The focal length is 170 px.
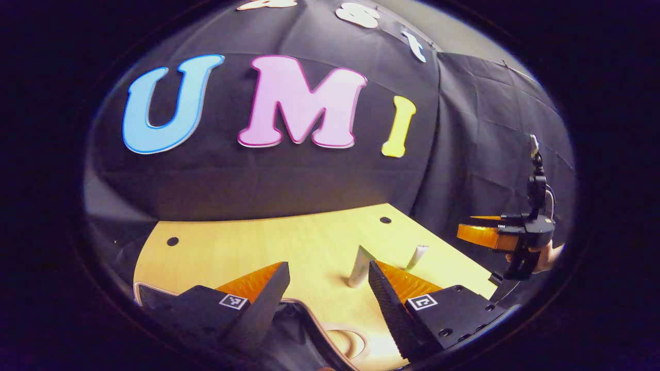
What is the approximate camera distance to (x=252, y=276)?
0.313 ft

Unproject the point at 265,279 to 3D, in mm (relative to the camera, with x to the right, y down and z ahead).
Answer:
(-46, 74, 94)

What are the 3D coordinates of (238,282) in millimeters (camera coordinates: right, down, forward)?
(-63, 74, 84)

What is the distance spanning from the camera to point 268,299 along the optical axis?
0.08 m

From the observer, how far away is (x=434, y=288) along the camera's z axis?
0.222ft

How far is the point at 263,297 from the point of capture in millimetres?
71

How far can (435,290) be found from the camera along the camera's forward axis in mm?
64

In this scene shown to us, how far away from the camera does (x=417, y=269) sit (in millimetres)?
380

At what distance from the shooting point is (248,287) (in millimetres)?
79

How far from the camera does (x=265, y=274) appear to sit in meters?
0.10

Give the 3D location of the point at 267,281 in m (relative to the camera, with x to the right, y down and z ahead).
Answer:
(-0.043, 0.074, 0.093)

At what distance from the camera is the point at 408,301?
60 millimetres
